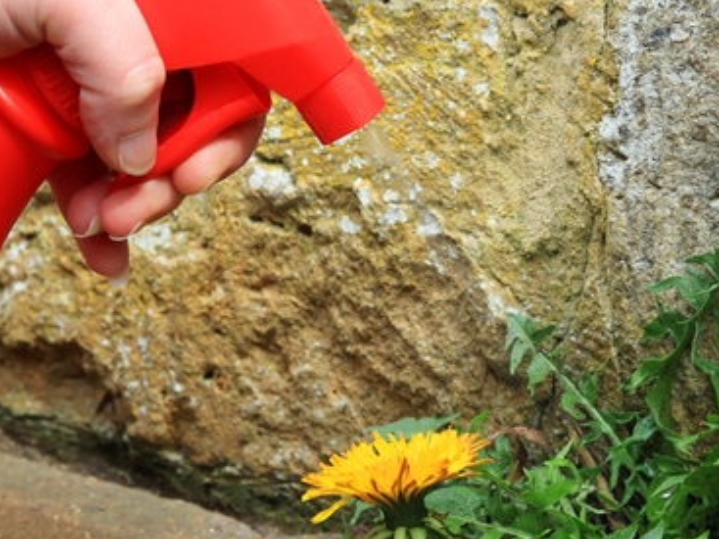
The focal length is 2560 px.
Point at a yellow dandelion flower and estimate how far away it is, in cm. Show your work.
Position in the image: (396, 473)
Edge pixels: (300, 498), (488, 441)
Size in pixels = √((488 − 300)² + (498 − 441)²) = 196 px
Physical size ≈ 4.2 cm
Distance from the camera = focal length × physical size / size in pixels = 2560 × 4.2 / 196 = 54.9 cm
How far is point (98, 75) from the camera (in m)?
0.524
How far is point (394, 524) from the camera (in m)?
0.553
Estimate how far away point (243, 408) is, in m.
0.667
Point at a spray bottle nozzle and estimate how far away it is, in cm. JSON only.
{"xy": [208, 18], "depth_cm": 53.0}
